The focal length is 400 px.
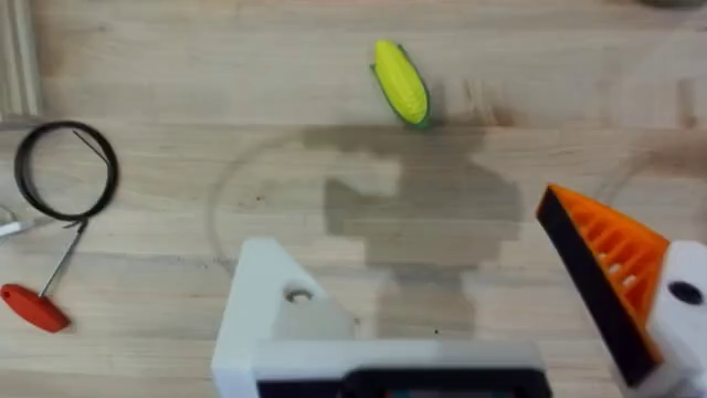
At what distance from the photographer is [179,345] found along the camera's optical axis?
0.41 metres

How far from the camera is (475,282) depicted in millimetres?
395

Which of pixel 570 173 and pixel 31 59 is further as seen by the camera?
pixel 31 59

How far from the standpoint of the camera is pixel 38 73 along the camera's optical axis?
1.400 feet

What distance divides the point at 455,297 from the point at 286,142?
0.752ft

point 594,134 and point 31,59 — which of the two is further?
point 31,59

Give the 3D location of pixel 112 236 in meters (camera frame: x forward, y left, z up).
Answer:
(0.419, 0.248, -0.034)

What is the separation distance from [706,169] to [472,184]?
21.7cm

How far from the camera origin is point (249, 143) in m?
0.41

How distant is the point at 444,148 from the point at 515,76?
98 millimetres

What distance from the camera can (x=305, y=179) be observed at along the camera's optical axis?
406 millimetres

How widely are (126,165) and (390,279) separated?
11.71 inches

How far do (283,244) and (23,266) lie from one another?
0.912ft

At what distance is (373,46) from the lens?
40.4cm

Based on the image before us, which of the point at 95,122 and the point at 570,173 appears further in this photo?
the point at 95,122

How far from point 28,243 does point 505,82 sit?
0.52 m

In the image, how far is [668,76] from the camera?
383 millimetres

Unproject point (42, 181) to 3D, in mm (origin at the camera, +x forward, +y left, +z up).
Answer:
(424, 325, 22)

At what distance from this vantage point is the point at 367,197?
0.40 m

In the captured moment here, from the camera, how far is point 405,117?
37.8cm

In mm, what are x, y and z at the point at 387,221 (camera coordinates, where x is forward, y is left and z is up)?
(400, -37, -19)
